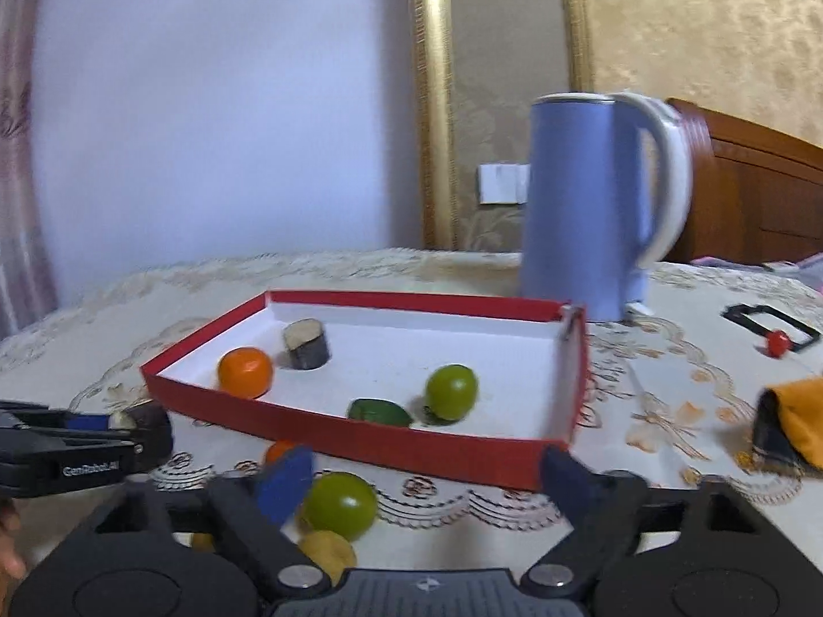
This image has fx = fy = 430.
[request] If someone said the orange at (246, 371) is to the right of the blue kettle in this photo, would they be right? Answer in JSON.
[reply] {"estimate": "no"}
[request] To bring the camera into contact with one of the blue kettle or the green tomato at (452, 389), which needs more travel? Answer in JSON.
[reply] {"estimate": "the blue kettle"}
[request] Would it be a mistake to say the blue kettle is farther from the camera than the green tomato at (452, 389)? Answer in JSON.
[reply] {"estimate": "no"}
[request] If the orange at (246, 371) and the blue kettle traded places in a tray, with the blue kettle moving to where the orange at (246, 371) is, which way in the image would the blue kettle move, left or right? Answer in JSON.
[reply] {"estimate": "left"}
